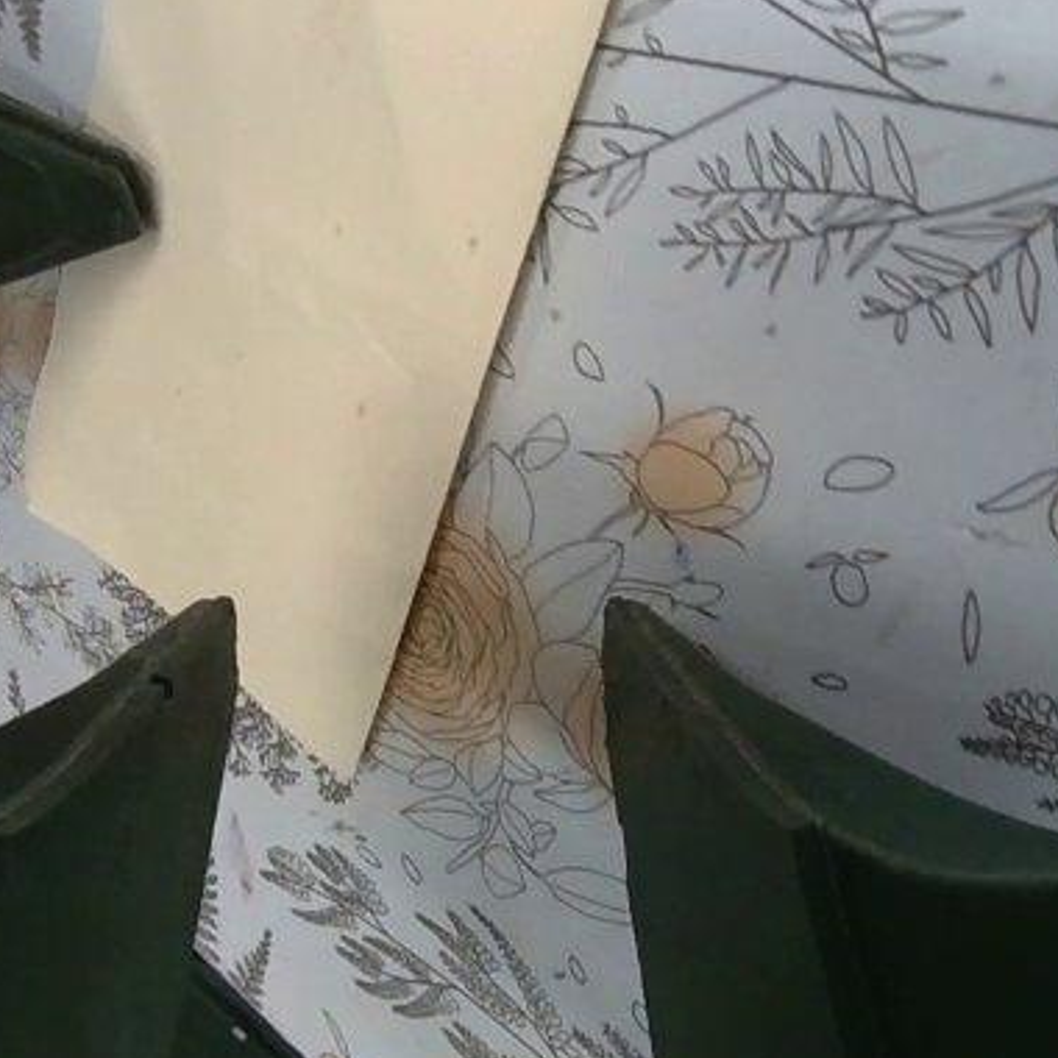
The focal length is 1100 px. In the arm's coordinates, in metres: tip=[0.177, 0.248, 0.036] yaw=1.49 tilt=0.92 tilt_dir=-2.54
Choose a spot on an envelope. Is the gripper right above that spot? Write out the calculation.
Envelope: pixel (354, 15)
Where the gripper would land: (520, 585)
Gap right in the image ≈ -0.031 m
Gap up in the image ≈ 0.086 m
Image right, in the arm's axes = (cos(yaw), sin(yaw)) = (cos(1.49), sin(1.49)) = (0.081, 0.997)
Image up, in the arm's axes = (-sin(yaw), cos(yaw)) = (-0.997, 0.081)
Move = gap right × image right + gap up × image up = -0.031 × (0.081, 0.997) + 0.086 × (-0.997, 0.081) = (-0.088, -0.024) m
New position = tip + move = (0.177, 0.248) + (-0.088, -0.024) = (0.089, 0.224) m
Length of the move = √((-0.088)² + (-0.024)²) = 0.091 m
Lined up (within 0.02 m)? 0.091 ≥ 0.02, so no
